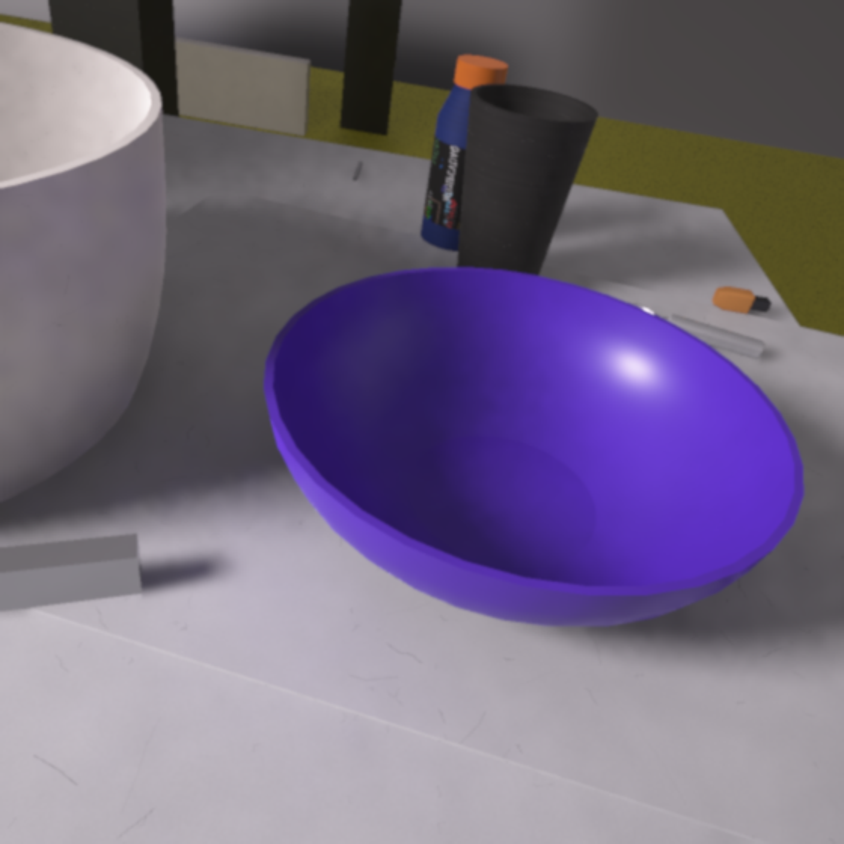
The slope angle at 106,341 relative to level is 83°.
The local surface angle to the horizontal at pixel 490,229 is 84°.
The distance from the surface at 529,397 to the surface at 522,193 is 12.3 centimetres.
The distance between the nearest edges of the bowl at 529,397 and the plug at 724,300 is 16.8 centimetres.
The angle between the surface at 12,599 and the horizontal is 90°.
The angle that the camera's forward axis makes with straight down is 53°.
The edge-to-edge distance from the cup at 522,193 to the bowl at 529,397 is 7.8 centimetres.
